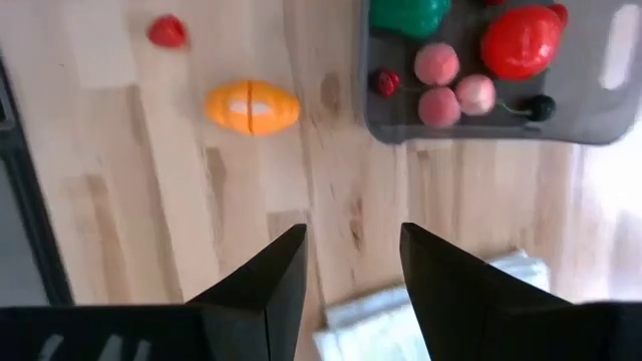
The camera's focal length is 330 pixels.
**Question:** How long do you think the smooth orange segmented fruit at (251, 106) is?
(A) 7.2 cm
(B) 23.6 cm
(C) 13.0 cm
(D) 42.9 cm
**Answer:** (A) 7.2 cm

